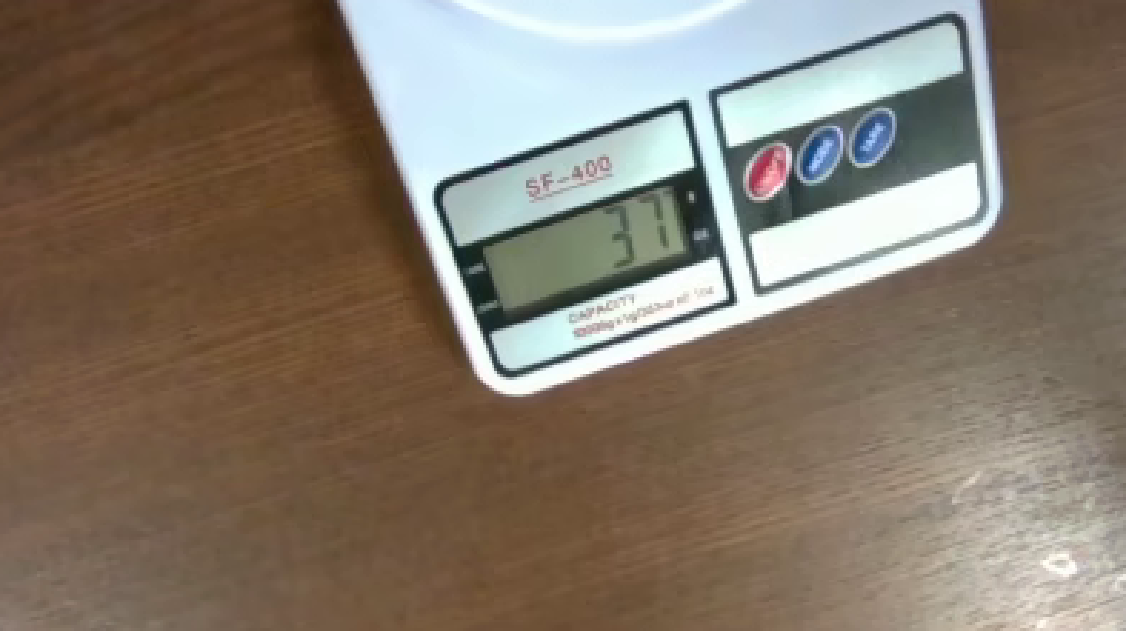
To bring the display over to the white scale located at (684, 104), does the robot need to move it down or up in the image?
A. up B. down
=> A
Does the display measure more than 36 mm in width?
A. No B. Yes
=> A
